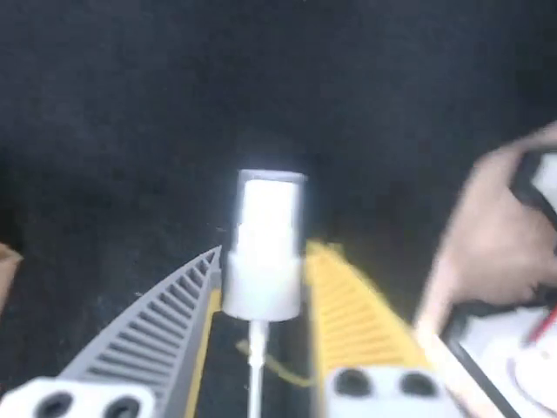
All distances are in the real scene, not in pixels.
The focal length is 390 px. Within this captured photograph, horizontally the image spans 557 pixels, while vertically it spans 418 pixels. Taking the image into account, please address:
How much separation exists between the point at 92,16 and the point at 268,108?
0.07m

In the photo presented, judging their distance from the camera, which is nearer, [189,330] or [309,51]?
[189,330]

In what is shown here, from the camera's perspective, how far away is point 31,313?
0.14 meters

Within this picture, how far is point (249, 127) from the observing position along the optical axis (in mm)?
133

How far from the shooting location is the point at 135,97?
136 mm

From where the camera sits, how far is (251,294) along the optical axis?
116 millimetres

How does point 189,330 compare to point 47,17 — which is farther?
point 47,17

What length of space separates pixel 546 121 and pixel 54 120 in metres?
0.16

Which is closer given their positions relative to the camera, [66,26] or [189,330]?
[189,330]

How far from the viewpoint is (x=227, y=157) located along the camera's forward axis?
0.439 feet

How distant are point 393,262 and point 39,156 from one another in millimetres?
127

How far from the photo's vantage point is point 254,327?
0.380 ft

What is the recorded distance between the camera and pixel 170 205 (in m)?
0.14

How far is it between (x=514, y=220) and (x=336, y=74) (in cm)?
7.4

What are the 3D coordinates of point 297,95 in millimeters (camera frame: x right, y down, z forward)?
(9, -36, 131)

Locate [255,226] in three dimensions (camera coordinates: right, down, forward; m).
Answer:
(-0.004, 0.007, 0.117)

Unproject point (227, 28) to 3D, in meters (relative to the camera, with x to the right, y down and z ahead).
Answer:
(-0.014, -0.058, 0.132)

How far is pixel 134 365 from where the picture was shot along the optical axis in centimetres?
8.4

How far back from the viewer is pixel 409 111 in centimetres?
12.8

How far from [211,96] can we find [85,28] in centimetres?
5.0
